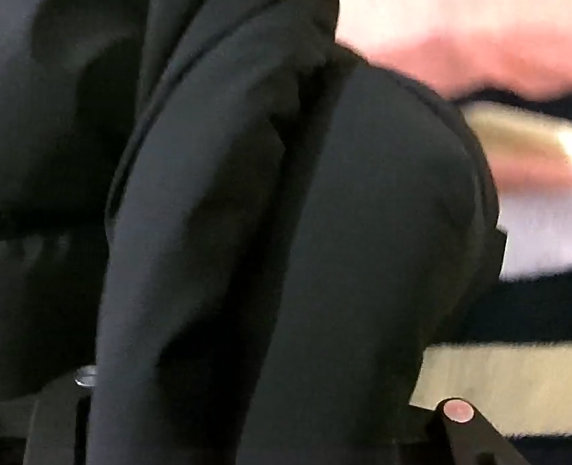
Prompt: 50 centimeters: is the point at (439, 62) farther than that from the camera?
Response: No.

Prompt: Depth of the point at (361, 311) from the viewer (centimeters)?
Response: 7

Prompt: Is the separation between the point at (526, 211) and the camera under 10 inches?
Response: Yes.

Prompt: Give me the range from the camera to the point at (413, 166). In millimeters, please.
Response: 75

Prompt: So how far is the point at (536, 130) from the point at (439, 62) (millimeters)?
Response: 94

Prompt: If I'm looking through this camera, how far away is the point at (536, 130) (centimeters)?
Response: 18

